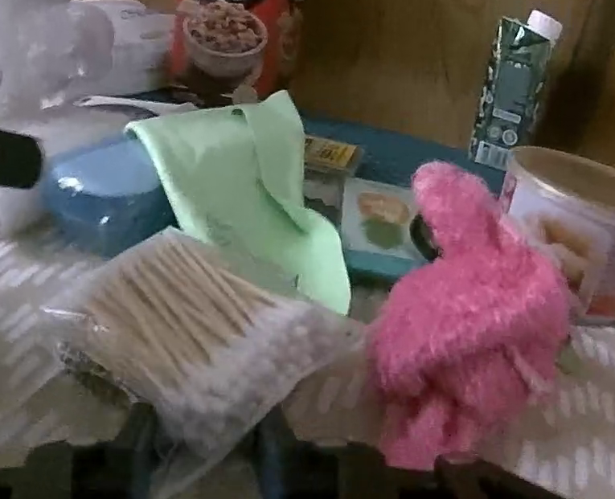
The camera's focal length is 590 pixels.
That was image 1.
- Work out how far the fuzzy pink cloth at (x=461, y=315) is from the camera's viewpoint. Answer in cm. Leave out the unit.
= 16.1
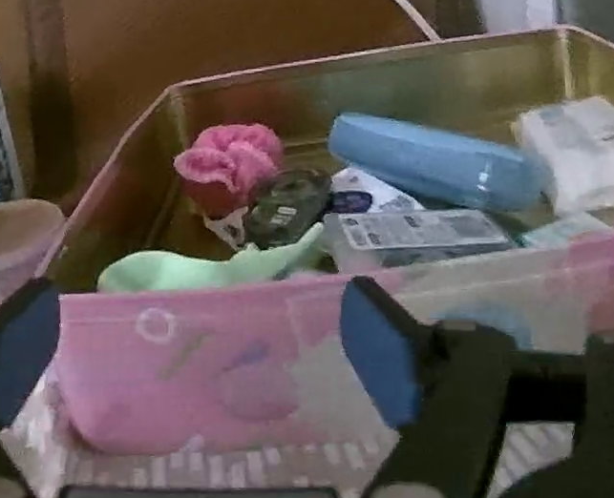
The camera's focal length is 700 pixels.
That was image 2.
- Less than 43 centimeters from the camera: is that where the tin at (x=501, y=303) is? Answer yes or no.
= yes
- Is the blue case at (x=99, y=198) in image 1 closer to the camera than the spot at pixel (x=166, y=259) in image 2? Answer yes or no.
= yes
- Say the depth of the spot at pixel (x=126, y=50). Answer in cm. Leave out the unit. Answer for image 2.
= 55.5
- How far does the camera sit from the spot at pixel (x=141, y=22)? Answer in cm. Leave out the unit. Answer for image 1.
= 45.4
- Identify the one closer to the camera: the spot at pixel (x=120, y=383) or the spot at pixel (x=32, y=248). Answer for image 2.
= spot at pixel (x=120, y=383)
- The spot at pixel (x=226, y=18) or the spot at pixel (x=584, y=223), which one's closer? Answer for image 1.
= spot at pixel (x=584, y=223)
